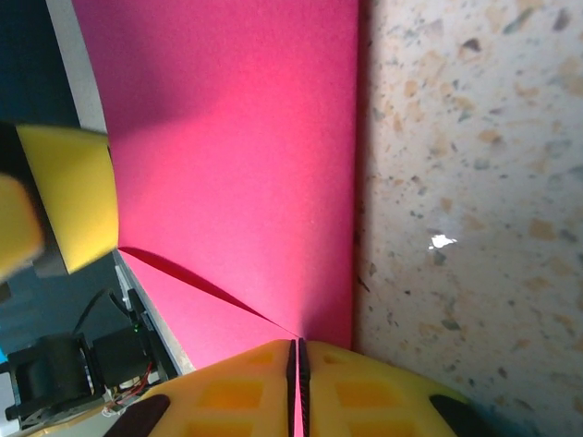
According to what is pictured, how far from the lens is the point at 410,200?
6.1cm

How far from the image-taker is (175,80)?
0.092 metres

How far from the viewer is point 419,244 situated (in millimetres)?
62

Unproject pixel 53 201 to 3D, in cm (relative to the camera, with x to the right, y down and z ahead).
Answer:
(-8.7, -0.6, 13.1)

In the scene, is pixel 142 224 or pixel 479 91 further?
pixel 142 224

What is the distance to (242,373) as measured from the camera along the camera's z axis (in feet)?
0.231

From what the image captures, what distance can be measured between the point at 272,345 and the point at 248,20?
6.9 cm

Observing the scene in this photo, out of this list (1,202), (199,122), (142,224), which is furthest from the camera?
(142,224)

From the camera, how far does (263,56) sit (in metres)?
0.070

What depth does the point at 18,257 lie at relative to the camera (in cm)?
7.2

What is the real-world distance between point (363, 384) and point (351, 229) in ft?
0.098

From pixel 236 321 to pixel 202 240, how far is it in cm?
2.7

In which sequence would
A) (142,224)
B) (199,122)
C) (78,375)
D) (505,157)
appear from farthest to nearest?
(78,375) > (142,224) > (199,122) > (505,157)

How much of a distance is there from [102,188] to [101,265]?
673 mm

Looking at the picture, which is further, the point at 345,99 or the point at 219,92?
the point at 219,92

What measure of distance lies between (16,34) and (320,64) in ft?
2.252

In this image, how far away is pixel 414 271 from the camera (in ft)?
0.210

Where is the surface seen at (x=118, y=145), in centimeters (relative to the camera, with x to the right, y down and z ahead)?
(-5.8, -2.4, 12.0)

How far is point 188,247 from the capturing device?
11.5 centimetres

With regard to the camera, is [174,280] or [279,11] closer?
[279,11]

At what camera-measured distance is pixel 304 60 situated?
0.211 feet

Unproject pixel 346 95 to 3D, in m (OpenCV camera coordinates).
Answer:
(0.009, -0.021, 0.062)

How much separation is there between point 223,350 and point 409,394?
0.270 feet
